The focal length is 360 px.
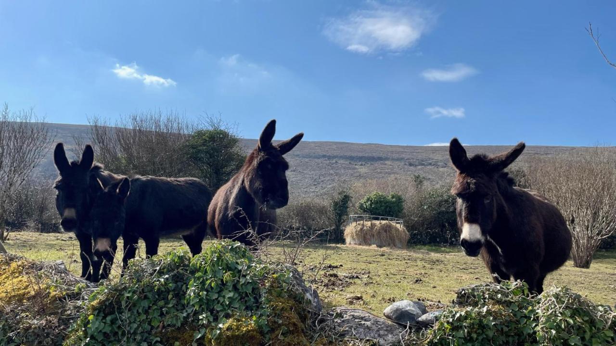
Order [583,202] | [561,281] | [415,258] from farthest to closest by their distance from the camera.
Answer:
[583,202], [415,258], [561,281]

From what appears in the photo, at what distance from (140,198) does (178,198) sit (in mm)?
972

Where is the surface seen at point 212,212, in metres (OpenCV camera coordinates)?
(-1.73, 0.71, 6.61)

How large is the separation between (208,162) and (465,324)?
824 inches

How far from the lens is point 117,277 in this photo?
13.5ft

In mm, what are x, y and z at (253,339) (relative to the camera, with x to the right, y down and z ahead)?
(-493, 1519, 3320)

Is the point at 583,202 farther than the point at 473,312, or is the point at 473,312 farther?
the point at 583,202

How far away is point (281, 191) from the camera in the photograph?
16.8ft

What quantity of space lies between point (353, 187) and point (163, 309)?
90.7 feet

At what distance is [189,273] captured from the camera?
3924 mm

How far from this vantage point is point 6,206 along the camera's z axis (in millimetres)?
19219

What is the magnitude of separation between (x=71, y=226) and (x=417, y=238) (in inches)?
884

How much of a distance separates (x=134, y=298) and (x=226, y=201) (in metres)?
2.29

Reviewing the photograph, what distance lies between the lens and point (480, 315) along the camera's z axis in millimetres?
3594

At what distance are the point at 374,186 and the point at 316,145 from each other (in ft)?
153

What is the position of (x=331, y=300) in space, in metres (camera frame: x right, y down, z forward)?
(0.35, 1.94, 5.53)

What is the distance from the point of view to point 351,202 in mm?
25422

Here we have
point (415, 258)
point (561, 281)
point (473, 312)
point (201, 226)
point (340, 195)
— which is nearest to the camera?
point (473, 312)

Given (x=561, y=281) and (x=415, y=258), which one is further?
(x=415, y=258)

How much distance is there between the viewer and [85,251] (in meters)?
5.86

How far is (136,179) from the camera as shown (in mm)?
6812

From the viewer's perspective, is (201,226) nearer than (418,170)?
Yes

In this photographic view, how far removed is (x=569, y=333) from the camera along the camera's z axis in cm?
326
